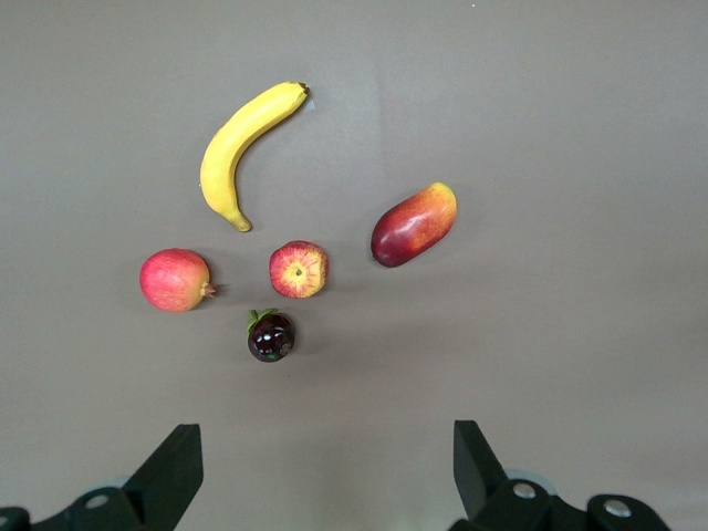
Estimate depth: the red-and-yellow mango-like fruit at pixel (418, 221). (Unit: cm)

49.4

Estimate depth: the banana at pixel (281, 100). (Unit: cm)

48.3

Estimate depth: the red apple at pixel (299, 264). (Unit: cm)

49.3

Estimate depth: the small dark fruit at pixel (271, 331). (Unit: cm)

52.4

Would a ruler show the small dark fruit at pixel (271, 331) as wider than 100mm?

no

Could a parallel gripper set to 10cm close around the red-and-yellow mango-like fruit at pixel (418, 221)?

yes

